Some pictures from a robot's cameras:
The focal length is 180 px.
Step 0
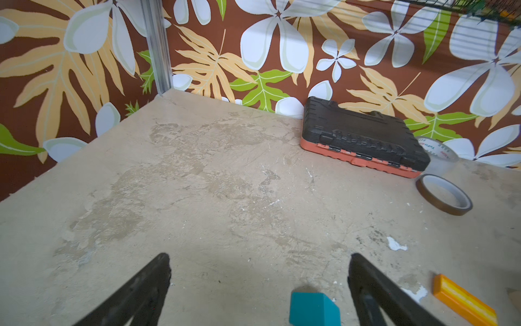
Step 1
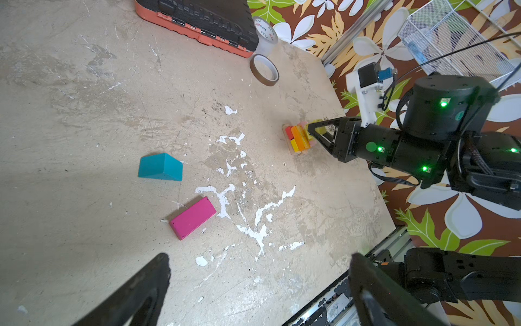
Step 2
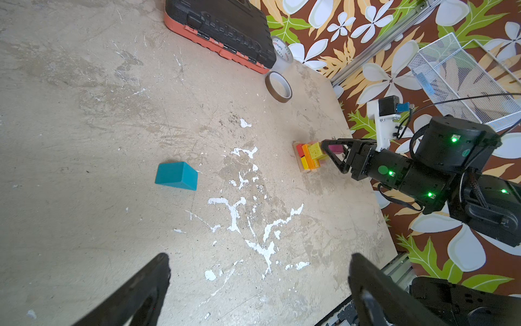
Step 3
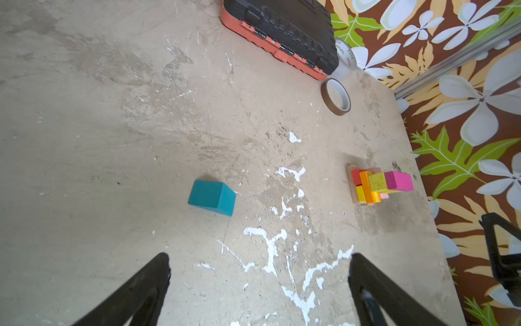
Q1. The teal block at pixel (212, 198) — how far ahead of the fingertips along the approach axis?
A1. 11.2 centimetres ahead.

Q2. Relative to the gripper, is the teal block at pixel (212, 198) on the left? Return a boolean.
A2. true

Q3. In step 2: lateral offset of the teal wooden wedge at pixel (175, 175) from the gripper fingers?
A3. Probably 11.4 centimetres left.

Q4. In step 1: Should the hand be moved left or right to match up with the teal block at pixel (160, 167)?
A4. Confirmed: left.

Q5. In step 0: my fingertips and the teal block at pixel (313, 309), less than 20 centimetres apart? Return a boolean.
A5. true

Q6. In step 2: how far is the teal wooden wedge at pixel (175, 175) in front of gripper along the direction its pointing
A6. 16.0 centimetres in the pointing direction.

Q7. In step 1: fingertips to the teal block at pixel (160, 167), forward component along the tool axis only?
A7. Approximately 16.4 centimetres.

